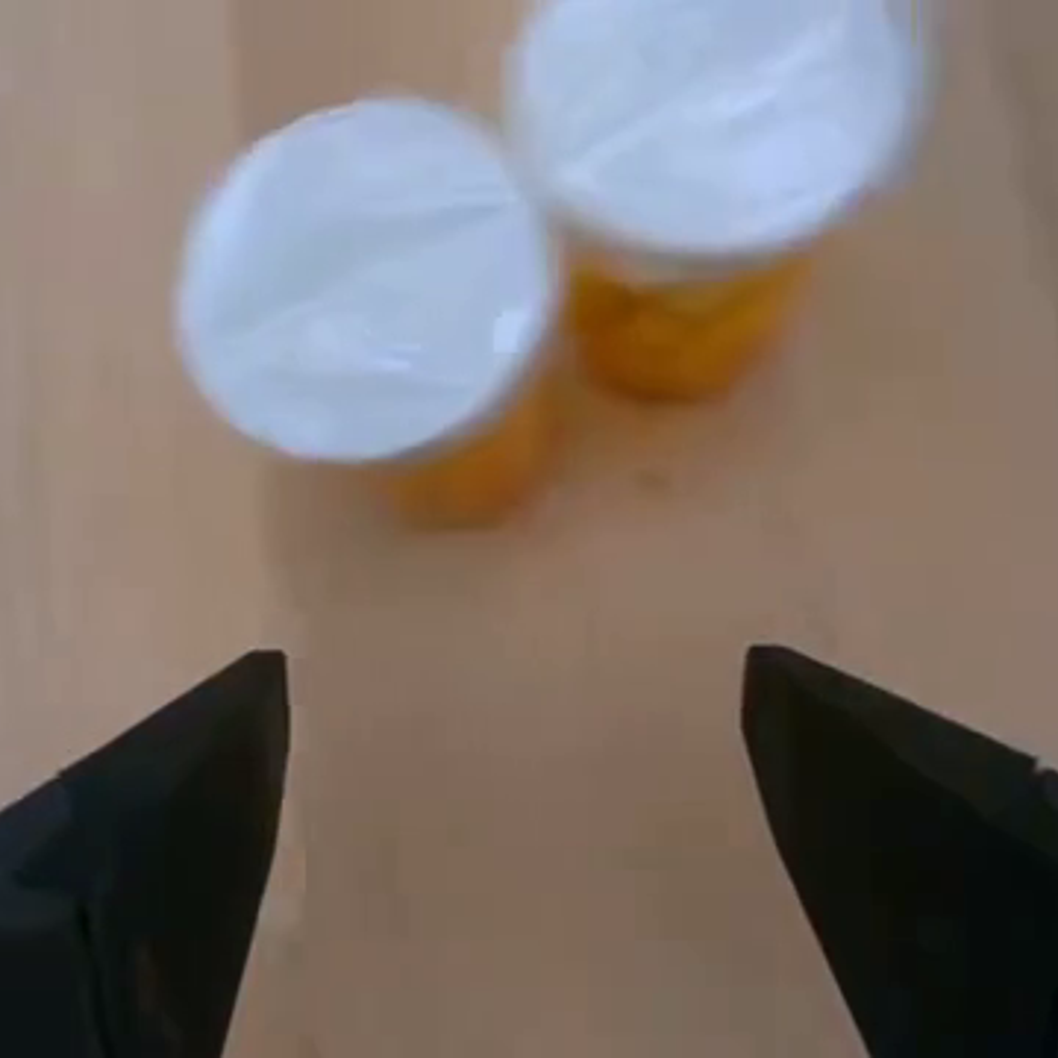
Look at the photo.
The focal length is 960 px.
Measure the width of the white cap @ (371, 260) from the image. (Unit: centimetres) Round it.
About 4 cm.
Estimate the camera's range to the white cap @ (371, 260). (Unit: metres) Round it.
About 0.11 m.
